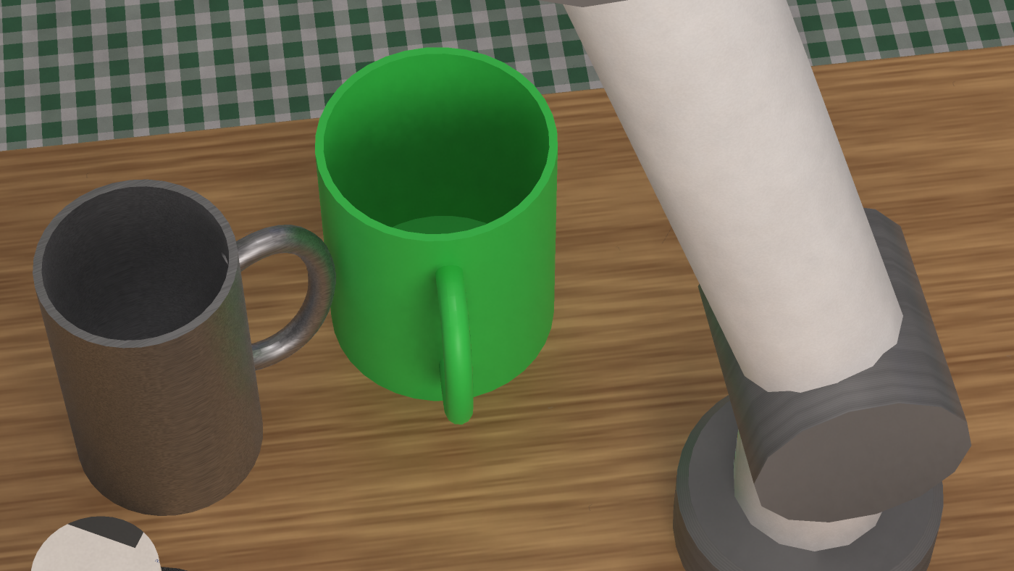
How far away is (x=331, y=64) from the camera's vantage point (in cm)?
213.4

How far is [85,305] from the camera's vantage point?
3.211ft

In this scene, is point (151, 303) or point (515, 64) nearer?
point (151, 303)

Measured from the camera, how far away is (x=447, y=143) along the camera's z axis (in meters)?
1.029

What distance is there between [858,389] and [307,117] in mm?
1289

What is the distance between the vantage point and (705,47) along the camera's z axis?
0.703 m

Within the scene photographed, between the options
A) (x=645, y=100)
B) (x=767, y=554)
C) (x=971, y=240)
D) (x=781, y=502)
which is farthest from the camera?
(x=971, y=240)

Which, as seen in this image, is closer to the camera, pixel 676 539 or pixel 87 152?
pixel 676 539

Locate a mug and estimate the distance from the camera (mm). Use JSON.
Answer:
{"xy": [182, 382], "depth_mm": 928}

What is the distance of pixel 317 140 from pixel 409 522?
0.145 metres

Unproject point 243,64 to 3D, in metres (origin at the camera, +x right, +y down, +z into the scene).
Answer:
(-0.206, -0.172, 2.134)

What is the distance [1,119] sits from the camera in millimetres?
2104

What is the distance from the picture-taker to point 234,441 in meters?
0.981

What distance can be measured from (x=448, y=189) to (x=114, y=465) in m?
0.174

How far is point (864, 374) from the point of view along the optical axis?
857 mm

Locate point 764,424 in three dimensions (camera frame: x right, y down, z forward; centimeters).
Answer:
(8.2, 4.4, 86.8)

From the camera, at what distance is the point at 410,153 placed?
1031 mm

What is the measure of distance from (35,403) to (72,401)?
0.074m
